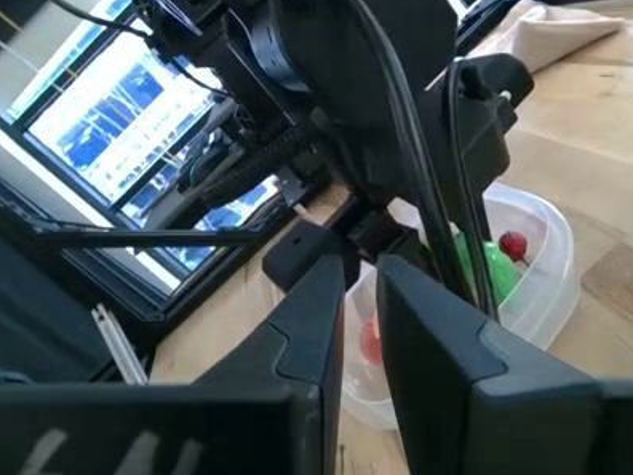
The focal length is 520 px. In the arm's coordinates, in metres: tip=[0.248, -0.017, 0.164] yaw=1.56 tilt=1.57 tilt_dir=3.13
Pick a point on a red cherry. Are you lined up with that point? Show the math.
Red cherry: pixel (513, 243)
Going straight down, the gripper lands: below the image
Offset right in the image ≈ 0.026 m
Offset up in the image ≈ 0.223 m
Image right, in the arm's axes = (cos(yaw), sin(yaw)) = (cos(1.56), sin(1.56)) = (0.011, 1.000)
Image up, in the arm's axes = (-sin(yaw), cos(yaw)) = (-1.000, 0.011)
Move = offset right × image right + offset up × image up = 0.026 × (0.011, 1.000) + 0.223 × (-1.000, 0.011) = (-0.223, 0.028) m
New position = tip + move = (0.248, -0.017) + (-0.223, 0.028) = (0.025, 0.011) m
Distance to move = √((-0.223)² + 0.028²) = 0.225 m
Lined up (within 0.02 m)? 0.225 ≥ 0.02, so no
